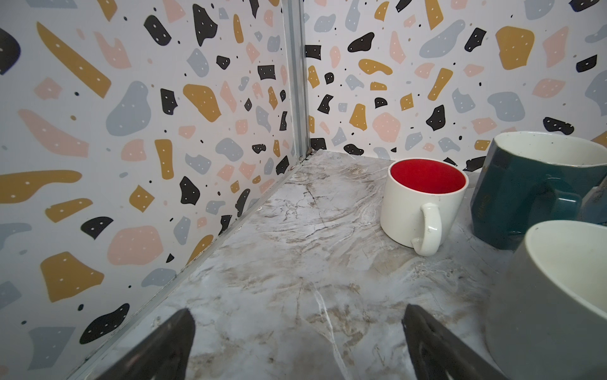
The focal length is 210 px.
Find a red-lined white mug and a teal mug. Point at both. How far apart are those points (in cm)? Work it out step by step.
Red-lined white mug: pixel (426, 185), depth ≈ 28.6 cm
Teal mug: pixel (542, 169), depth ≈ 19.0 cm
Difference in the image plane ≈ 4.7 cm
Depth difference = 28.6 − 19.0 = 9.6 cm
Straight-line distance = √(difference in the image plane² + depth difference²) = √(4.7² + 9.6²) = 10.7 cm
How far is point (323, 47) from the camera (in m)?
0.45
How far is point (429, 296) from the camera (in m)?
0.22
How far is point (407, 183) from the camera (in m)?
0.29
